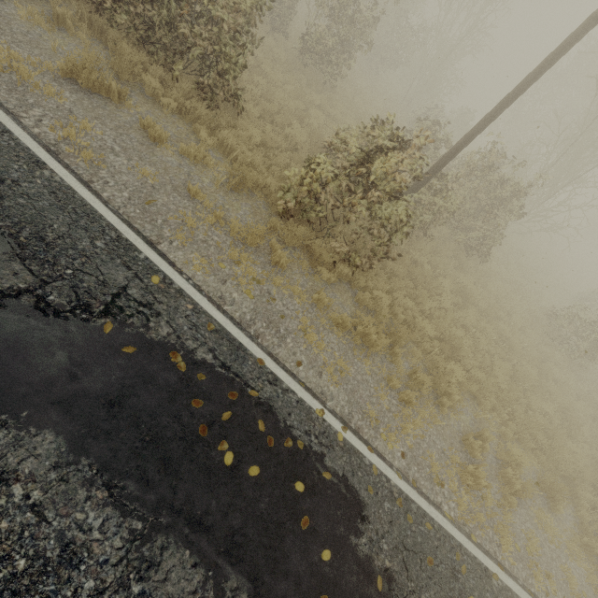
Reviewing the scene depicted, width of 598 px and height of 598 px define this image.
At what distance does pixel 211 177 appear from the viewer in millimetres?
6824

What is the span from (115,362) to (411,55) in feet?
82.9

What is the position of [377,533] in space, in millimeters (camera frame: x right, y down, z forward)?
(1169, 3478, 4426)

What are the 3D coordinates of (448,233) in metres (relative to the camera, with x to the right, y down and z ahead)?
(6.23, -2.76, 12.51)

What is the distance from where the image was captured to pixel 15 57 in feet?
17.9

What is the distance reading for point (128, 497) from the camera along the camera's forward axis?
3104 millimetres

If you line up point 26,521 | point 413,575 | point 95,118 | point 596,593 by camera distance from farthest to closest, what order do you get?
point 596,593 > point 95,118 > point 413,575 > point 26,521

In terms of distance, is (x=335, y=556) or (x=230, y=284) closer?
(x=335, y=556)

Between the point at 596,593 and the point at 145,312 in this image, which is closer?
the point at 145,312

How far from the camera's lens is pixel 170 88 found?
7797mm

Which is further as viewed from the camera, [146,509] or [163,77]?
[163,77]

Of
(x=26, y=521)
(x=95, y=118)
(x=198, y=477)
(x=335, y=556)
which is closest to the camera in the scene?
(x=26, y=521)

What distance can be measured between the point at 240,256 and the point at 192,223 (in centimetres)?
109

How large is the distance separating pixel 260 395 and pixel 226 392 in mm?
540

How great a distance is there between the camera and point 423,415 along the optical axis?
6.46 m

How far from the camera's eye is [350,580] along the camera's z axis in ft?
12.7

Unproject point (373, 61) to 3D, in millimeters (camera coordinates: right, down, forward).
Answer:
(5248, -16801, 21125)

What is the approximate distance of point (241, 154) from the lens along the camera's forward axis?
302 inches

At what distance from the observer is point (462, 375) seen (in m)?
8.04

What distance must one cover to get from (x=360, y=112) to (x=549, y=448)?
16128 mm

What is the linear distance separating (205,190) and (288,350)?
3.92 m

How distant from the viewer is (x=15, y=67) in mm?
5254
